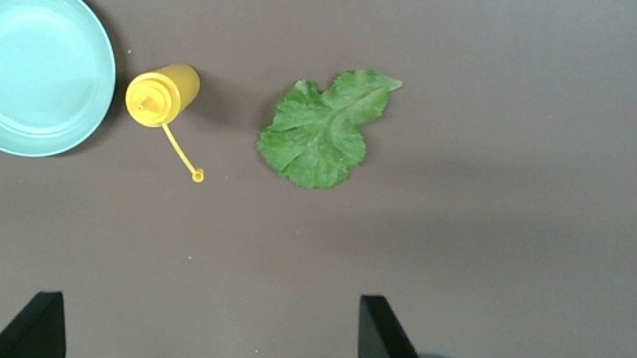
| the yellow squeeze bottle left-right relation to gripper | Left. |
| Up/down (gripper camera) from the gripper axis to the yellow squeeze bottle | Up. |
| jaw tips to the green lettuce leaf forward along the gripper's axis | 40.3 cm. |
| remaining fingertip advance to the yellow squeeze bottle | 26.2 cm. |
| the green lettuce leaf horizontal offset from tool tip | 8.4 cm to the right. |
